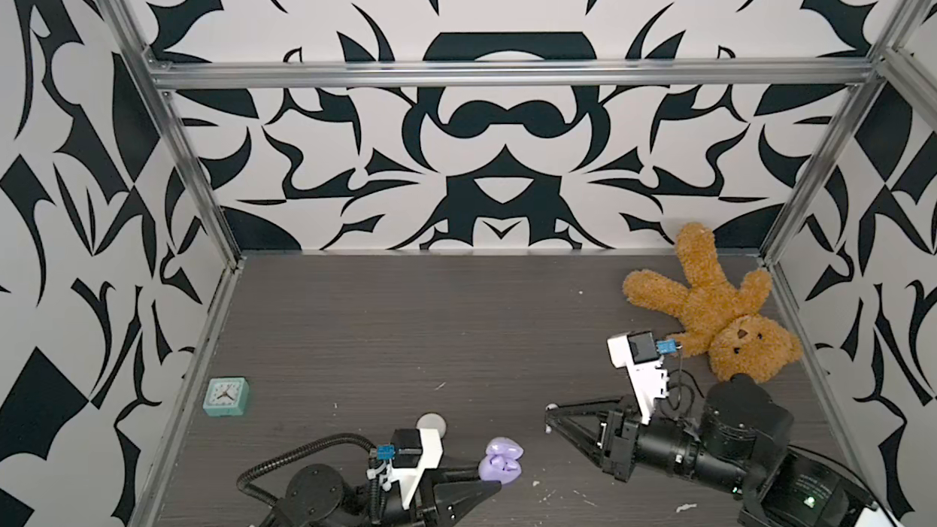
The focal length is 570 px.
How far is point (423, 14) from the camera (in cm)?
89.5
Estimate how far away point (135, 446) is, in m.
0.947
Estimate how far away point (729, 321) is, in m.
1.010
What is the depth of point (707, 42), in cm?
94.1
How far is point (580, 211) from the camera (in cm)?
121.2
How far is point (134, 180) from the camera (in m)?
0.948
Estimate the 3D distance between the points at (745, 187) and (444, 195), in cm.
61.5
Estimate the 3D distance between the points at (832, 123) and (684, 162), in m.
0.258
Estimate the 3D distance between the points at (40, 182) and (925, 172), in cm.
125.4
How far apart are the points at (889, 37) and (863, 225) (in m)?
0.302
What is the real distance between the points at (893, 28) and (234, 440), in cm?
125.9
